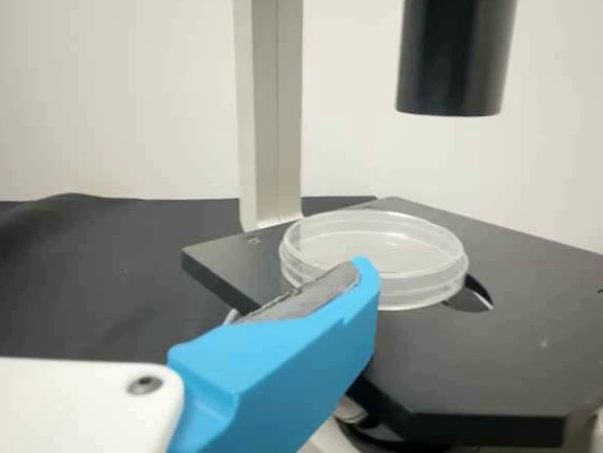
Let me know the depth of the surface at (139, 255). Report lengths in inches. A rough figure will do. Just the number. 26
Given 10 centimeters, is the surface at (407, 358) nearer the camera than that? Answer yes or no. No
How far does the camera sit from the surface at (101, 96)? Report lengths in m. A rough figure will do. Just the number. 0.88
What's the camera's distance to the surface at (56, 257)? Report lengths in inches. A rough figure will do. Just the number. 26
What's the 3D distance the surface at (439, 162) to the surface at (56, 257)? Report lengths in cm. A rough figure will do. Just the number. 64
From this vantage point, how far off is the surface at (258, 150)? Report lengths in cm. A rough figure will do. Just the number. 30
